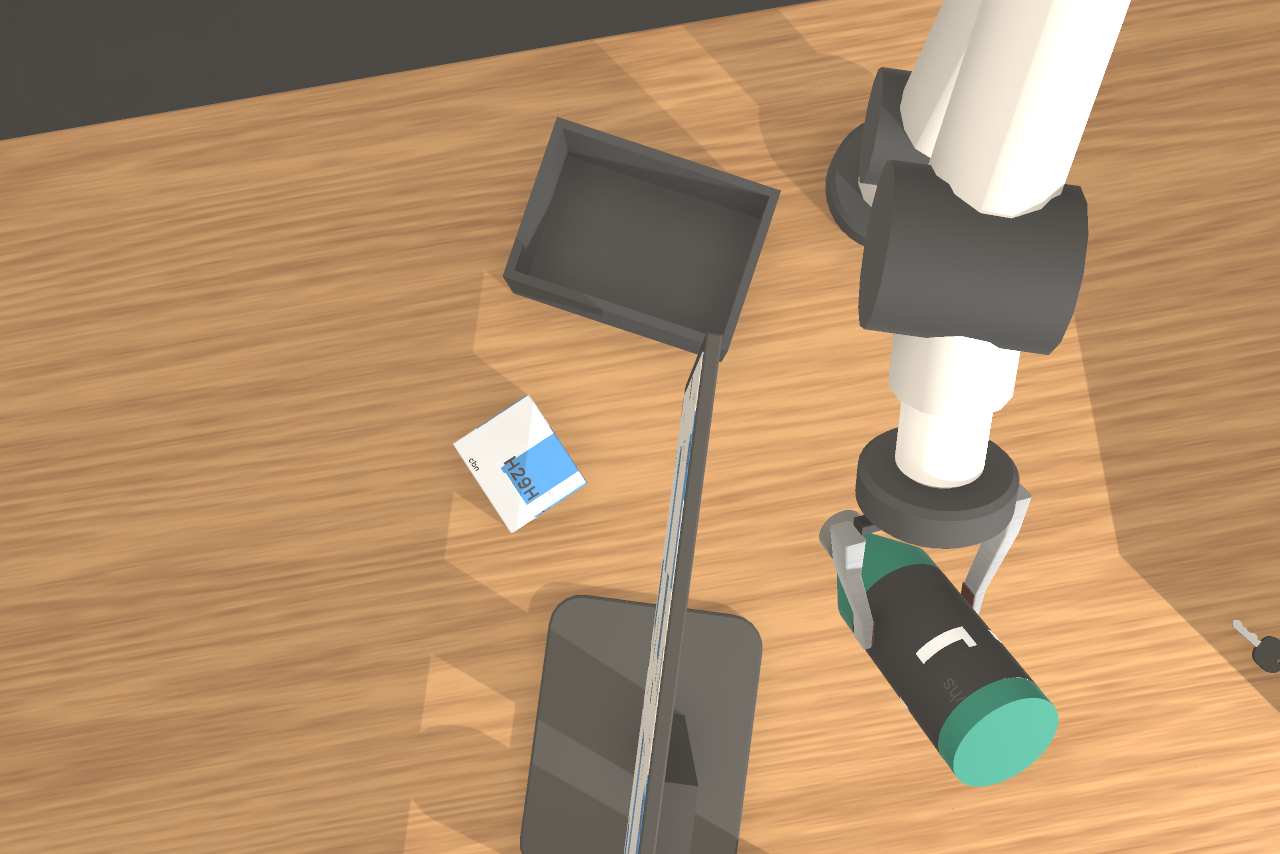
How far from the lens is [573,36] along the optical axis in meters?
1.75

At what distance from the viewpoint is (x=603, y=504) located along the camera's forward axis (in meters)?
1.12

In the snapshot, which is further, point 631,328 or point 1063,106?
point 631,328

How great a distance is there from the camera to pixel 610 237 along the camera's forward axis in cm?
112.5

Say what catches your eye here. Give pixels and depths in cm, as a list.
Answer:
- box (520, 463): 109.3 cm
- key (1262, 648): 110.8 cm

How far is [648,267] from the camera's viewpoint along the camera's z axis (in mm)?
1124

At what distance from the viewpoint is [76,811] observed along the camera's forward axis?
110.6cm

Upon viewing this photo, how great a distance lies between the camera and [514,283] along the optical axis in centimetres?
105.8

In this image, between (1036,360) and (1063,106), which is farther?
(1036,360)

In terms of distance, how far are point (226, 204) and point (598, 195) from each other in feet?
0.99

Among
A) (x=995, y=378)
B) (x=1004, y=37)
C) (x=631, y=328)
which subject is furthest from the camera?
(x=631, y=328)

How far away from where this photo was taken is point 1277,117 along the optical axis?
3.715ft

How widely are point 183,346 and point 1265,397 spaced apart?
86.9cm

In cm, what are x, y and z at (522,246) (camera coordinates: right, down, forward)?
(-8.7, -13.4, 104.0)

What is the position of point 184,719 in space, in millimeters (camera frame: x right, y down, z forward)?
(-361, 232, 1110)

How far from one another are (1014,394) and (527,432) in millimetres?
390

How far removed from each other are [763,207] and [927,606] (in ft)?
1.40

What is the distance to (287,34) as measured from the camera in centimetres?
175.2
